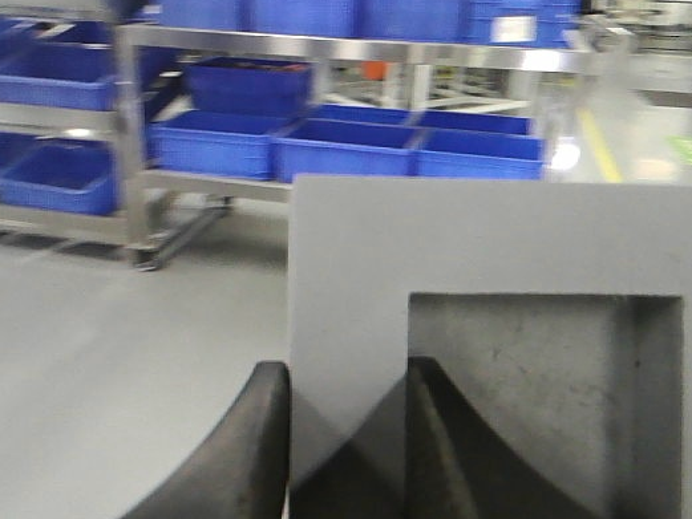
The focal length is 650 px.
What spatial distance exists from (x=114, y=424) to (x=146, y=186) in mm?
984

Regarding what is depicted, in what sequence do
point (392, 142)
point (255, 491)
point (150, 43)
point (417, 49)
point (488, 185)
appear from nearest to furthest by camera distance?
point (255, 491) < point (488, 185) < point (417, 49) < point (150, 43) < point (392, 142)

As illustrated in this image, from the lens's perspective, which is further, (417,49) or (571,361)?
(417,49)

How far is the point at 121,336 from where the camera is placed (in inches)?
81.58

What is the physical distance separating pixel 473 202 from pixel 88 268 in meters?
2.582

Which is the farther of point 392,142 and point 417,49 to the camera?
point 392,142

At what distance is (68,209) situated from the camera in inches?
99.66

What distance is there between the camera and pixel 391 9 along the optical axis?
206.0 cm

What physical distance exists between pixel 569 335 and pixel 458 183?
1.50 inches

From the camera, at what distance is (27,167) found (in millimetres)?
2668

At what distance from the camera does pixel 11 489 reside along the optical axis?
1.472 m

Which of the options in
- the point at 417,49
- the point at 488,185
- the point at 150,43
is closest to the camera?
the point at 488,185

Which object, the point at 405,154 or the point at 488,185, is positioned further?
the point at 405,154

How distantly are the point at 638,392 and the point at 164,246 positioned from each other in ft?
8.545

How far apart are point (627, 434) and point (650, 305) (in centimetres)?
2.6

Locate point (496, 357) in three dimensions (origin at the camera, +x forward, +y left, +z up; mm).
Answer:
(126, -29, -19)

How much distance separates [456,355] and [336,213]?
1.44 inches

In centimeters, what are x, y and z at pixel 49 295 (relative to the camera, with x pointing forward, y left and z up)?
(229.6, 102.2, -12.3)

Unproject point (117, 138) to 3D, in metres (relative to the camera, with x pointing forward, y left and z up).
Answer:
(2.331, 0.807, 0.429)

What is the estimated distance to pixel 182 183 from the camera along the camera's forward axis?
91.59 inches

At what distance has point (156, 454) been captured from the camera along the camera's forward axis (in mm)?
1591

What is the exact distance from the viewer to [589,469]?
5.08 inches

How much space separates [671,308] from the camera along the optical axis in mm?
119
